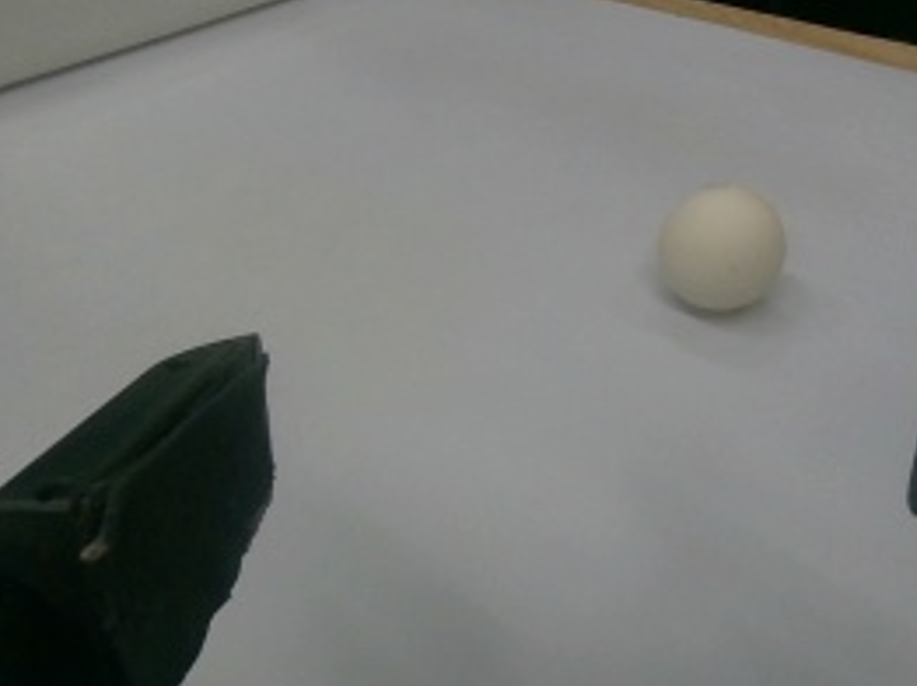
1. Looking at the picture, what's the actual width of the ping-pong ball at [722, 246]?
I'd estimate 1.5 inches.
